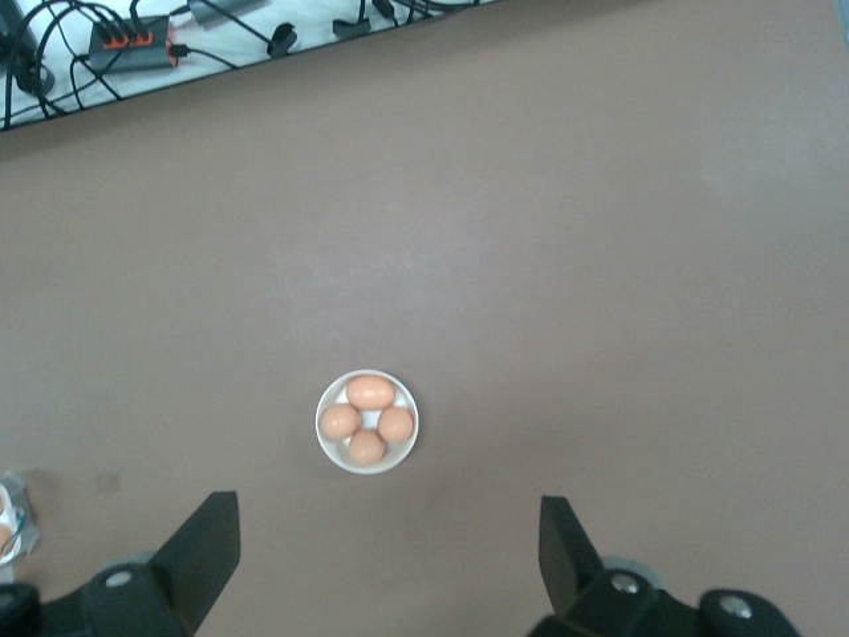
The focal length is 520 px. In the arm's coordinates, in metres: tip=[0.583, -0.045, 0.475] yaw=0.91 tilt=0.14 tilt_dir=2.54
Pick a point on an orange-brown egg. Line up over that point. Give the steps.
Orange-brown egg: pixel (395, 421)
Spot straight below the gripper: (419, 378)
Gap right in the image ≈ -0.026 m
Gap up in the image ≈ -0.044 m
Image right, in the arm's axes = (cos(yaw), sin(yaw)) = (cos(0.91), sin(0.91)) = (0.614, 0.790)
Image up, in the arm's axes = (-sin(yaw), cos(yaw)) = (-0.790, 0.614)
Move = gap right · image right + gap up · image up = -0.026 · (0.614, 0.790) + (-0.044) · (-0.790, 0.614) = (0.019, -0.048) m
New position = tip + move = (0.583, -0.045) + (0.019, -0.048) = (0.602, -0.093) m
Length of the move = √(0.019² + (-0.048)²) = 0.052 m
Lined up before the move (within 0.02 m)? 0.052 ≥ 0.02, so no
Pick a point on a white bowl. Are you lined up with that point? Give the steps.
White bowl: pixel (395, 451)
Spot straight below the gripper: (419, 378)
Gap right in the image ≈ -0.027 m
Gap up in the image ≈ -0.082 m
Image right, in the arm's axes = (cos(yaw), sin(yaw)) = (cos(0.91), sin(0.91)) = (0.614, 0.790)
Image up, in the arm's axes = (-sin(yaw), cos(yaw)) = (-0.790, 0.614)
Move = gap right · image right + gap up · image up = -0.027 · (0.614, 0.790) + (-0.082) · (-0.790, 0.614) = (0.048, -0.072) m
New position = tip + move = (0.583, -0.045) + (0.048, -0.072) = (0.631, -0.117) m
Length of the move = √(0.048² + (-0.072)²) = 0.087 m
Lined up (within 0.02 m)? 0.087 ≥ 0.02, so no
